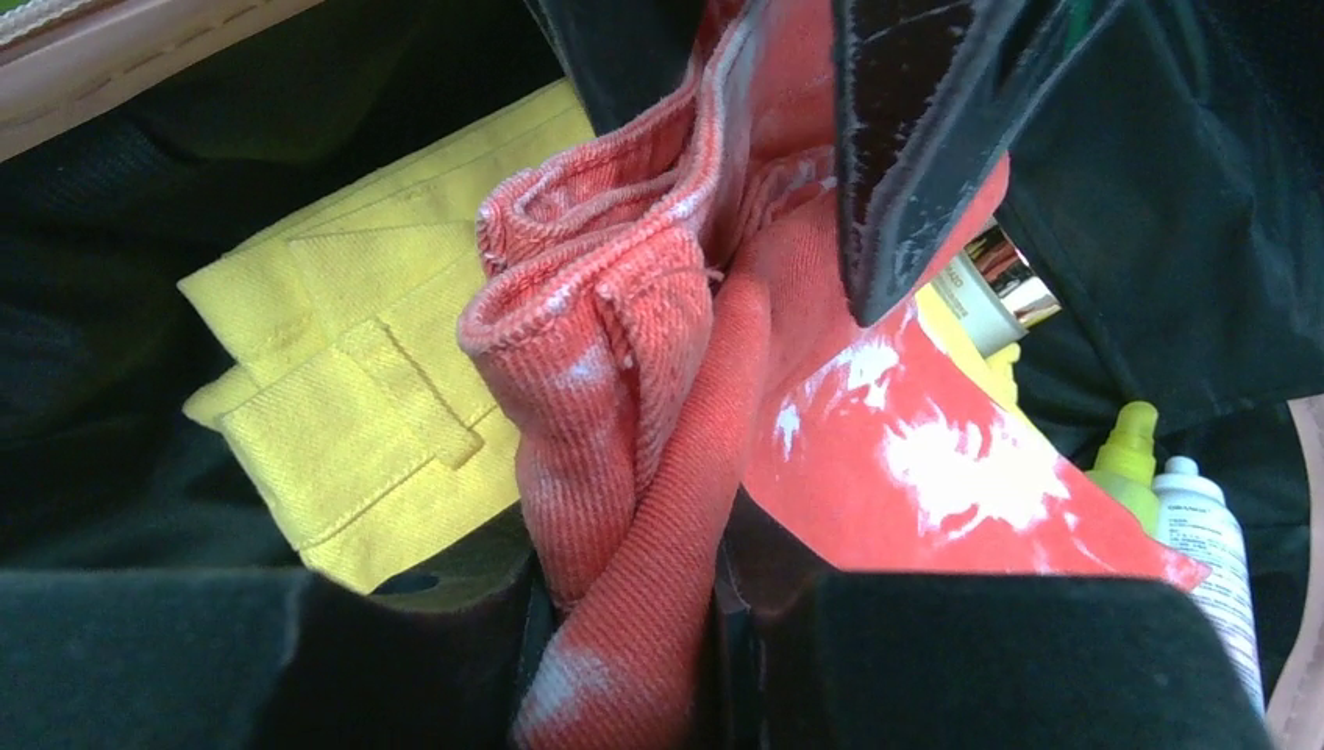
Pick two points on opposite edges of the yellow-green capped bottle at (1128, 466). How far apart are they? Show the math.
Real span ≈ 2.6 cm
Endpoints: (1093, 466), (1154, 467)
Span in pixels = √((1154 - 1093)² + (467 - 466)²) = 61 px
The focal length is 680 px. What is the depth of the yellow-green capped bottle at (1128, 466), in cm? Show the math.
Depth = focal length · real span / span in pixels = 680 · 2.6 / 61 = 29.0 cm
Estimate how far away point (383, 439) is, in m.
0.178
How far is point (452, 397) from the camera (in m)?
0.187
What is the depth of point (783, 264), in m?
0.123
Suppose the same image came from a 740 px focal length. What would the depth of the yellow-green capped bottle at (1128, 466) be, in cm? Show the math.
Depth = focal length · real span / span in pixels = 740 · 2.6 / 61 = 31.5 cm
